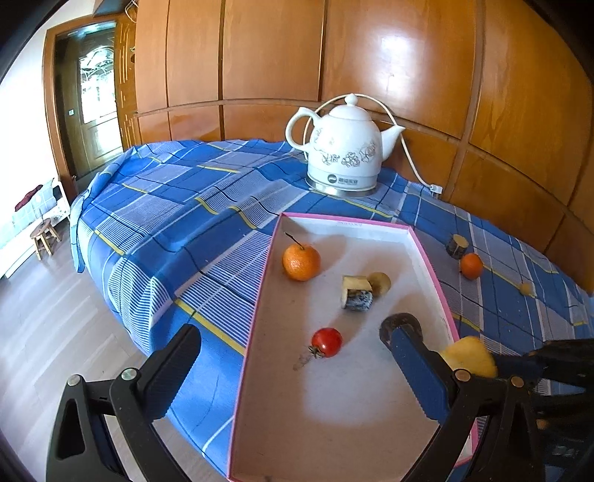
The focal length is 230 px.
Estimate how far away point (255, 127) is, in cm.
65.0
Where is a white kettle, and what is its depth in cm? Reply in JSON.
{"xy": [347, 149], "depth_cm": 35.9}
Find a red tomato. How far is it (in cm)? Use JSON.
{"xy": [326, 340], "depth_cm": 17.3}
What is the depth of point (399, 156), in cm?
49.4
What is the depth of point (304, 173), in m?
0.48
